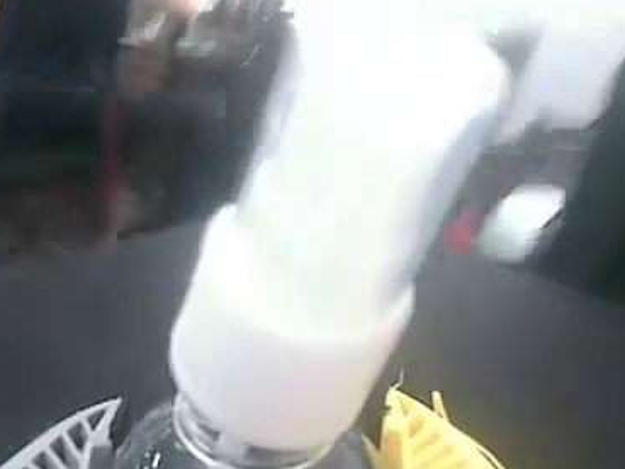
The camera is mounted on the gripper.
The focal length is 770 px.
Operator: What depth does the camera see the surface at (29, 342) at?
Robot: 351 millimetres
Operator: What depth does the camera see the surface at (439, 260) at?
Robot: 512 millimetres
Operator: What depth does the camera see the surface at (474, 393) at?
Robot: 364 millimetres
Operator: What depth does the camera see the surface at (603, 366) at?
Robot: 408 millimetres
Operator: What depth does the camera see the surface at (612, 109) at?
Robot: 634 millimetres
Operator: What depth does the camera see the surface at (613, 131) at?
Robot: 632 millimetres
